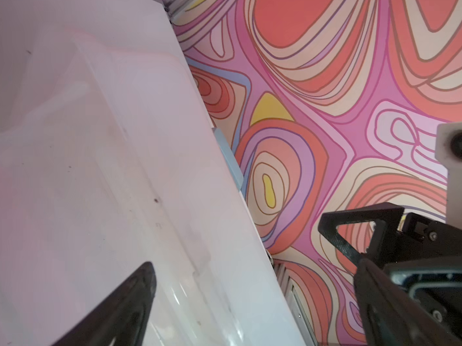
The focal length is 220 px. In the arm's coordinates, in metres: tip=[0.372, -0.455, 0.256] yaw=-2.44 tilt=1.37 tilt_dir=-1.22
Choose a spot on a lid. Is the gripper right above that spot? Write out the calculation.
Lid: at (91, 195)
Where the gripper would land: (13, 315)
Gap right in the image ≈ 0.011 m
Gap up in the image ≈ 0.112 m
Image right, in the arm's axes = (cos(yaw), sin(yaw)) = (cos(-2.44), sin(-2.44)) = (-0.764, -0.645)
Image up, in the arm's axes = (-sin(yaw), cos(yaw)) = (0.645, -0.764)
Move = gap right · image right + gap up · image up = 0.011 · (-0.764, -0.645) + 0.112 · (0.645, -0.764) = (0.064, -0.093) m
New position = tip + move = (0.372, -0.455) + (0.064, -0.093) = (0.436, -0.548) m
Distance to move = √(0.064² + (-0.093)²) = 0.113 m
Lined up (within 0.02 m)? 0.113 ≥ 0.02, so no
